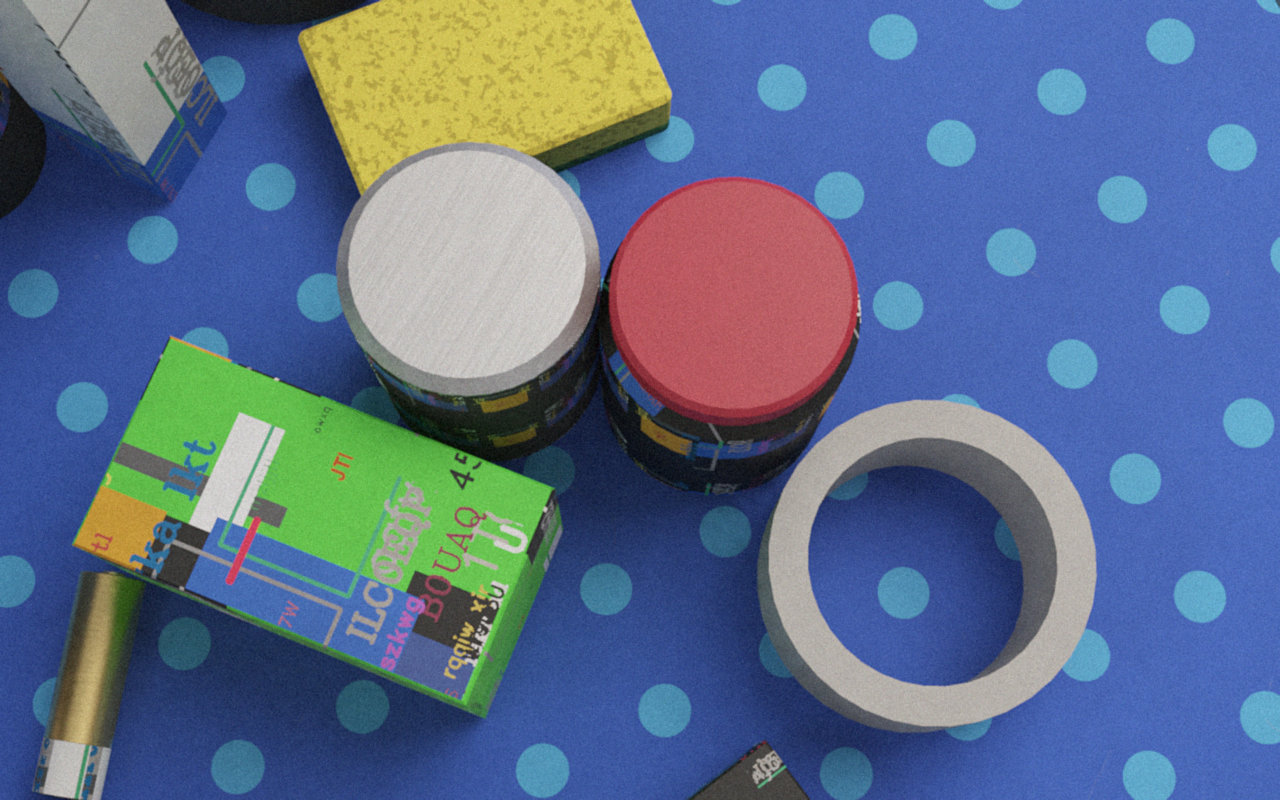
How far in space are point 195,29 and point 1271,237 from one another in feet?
1.244

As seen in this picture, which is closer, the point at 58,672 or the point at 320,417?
the point at 320,417

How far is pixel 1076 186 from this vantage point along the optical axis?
0.640m

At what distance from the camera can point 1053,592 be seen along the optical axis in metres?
0.564

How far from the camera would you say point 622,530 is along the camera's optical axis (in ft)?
2.010

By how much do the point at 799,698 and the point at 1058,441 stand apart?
12.2 centimetres

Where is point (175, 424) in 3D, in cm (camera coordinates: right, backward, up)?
(-13.4, -53.5, -0.7)

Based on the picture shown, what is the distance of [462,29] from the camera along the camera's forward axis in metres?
0.619

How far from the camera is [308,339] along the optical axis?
0.625 meters

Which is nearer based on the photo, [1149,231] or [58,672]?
[58,672]

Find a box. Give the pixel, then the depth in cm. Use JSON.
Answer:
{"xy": [325, 526], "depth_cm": 52.9}

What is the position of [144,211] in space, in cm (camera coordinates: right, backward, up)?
(-16.9, -63.4, 6.4)

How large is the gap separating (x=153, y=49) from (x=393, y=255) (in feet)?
0.364

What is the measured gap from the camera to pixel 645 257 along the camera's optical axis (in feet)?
1.672

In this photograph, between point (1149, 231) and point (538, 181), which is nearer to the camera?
point (538, 181)

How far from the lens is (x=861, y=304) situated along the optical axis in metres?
0.630

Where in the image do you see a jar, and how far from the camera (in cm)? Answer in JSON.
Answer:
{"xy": [725, 333], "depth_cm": 50.5}

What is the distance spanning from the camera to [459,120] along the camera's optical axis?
61.2 centimetres

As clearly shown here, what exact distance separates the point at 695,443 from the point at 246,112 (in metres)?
0.220
